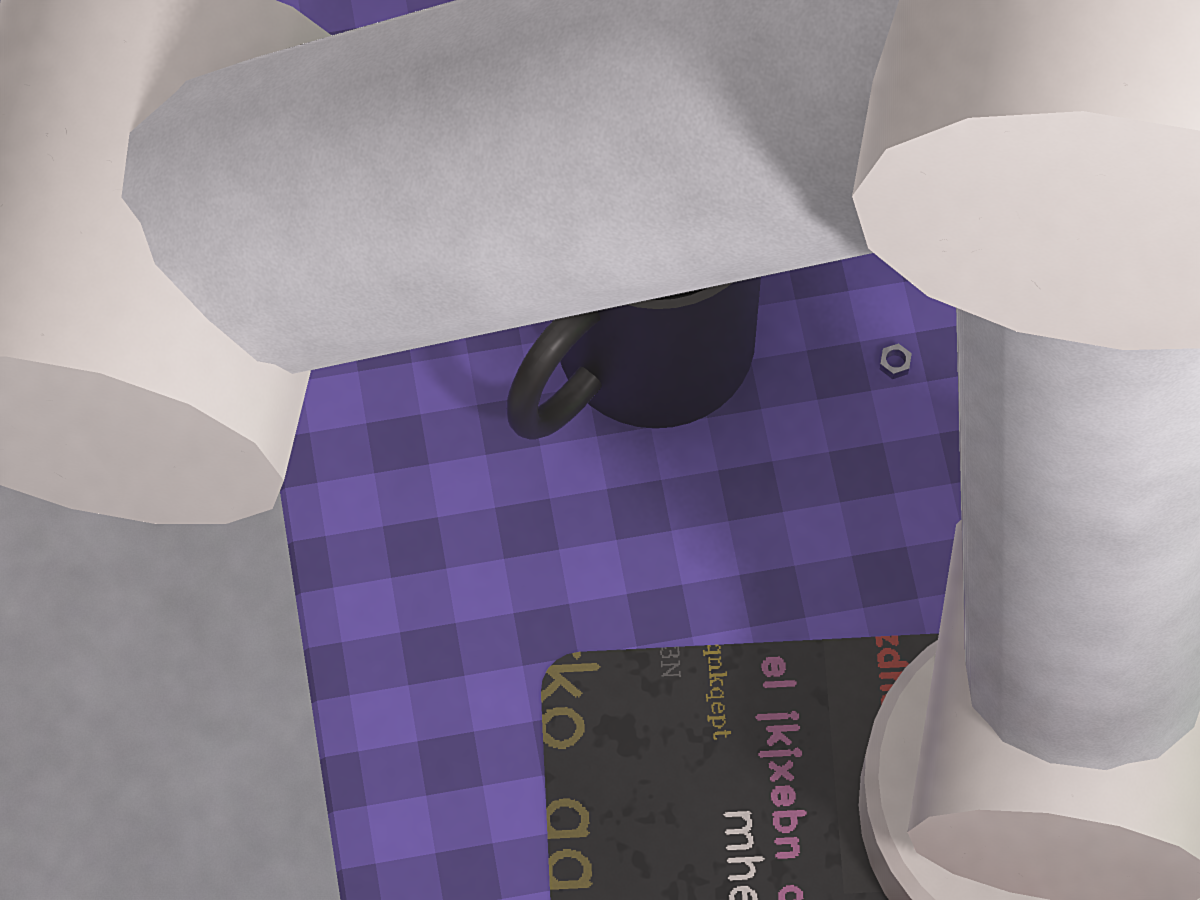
Estimate how far from the lens the nut @ x=895, y=352 is. Report lengths in centimetres. Answer in JSON. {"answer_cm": 106.5}
Which of these is closer to the viewer: the point at x=1121, y=705 or the point at x=90, y=654? Answer in JSON. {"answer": "point at x=1121, y=705"}
the depth at the point at x=952, y=407 (centimetres)? Answer in JSON. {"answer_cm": 106.0}
